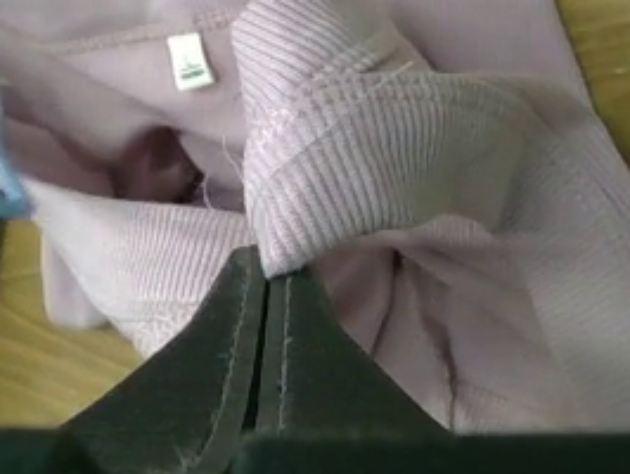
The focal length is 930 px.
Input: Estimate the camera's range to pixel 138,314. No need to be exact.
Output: 22 centimetres.
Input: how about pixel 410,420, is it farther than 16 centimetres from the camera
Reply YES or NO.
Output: NO.
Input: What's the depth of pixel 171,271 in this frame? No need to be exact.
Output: 21 centimetres.
